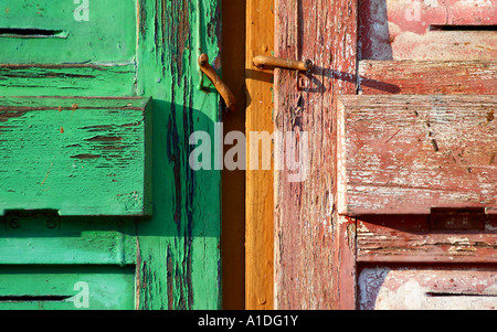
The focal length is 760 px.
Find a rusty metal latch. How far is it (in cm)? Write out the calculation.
Pixel: (282, 63)
Opposite edges: (252, 60), (313, 65)
Apparent size = √((313 - 252)² + (65 - 60)²) = 61 px
Real size ≈ 7.5 cm
Depth = focal length × real size / apparent size = 760 × 7.5 / 61 = 93.4 cm
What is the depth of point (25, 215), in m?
0.941
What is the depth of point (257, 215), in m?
0.963
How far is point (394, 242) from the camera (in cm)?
93.9
